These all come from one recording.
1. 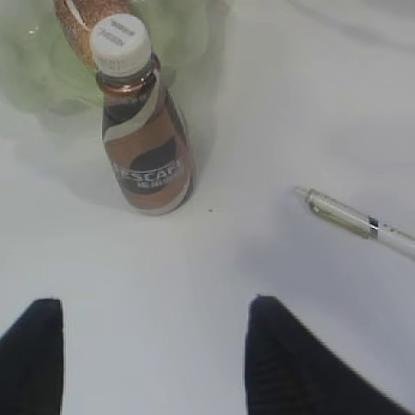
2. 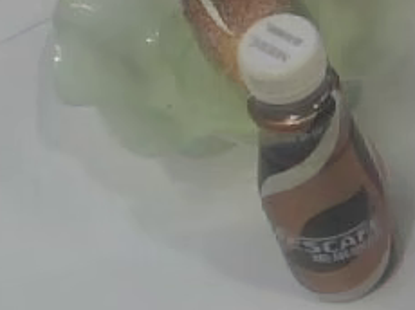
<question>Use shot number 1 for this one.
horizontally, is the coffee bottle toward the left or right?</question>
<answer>left</answer>
